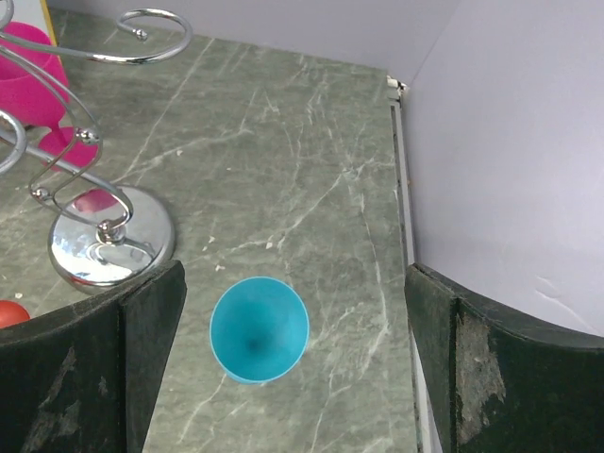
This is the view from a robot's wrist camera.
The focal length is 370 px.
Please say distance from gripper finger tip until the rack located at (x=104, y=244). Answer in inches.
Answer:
My estimate: 15.2 inches.
